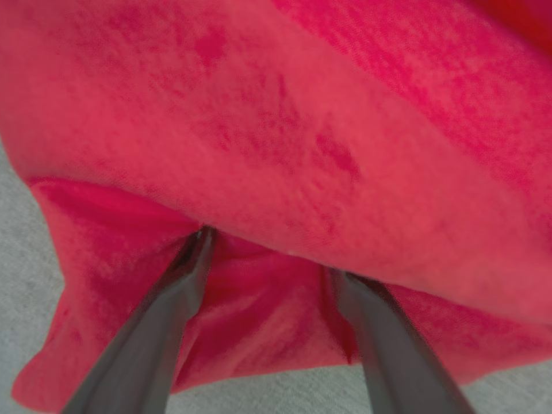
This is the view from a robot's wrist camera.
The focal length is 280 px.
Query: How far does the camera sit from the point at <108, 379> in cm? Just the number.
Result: 5.4
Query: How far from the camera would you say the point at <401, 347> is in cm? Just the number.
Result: 6.6
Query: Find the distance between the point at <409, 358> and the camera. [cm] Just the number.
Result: 6.3
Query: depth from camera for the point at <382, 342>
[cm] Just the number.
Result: 6.8
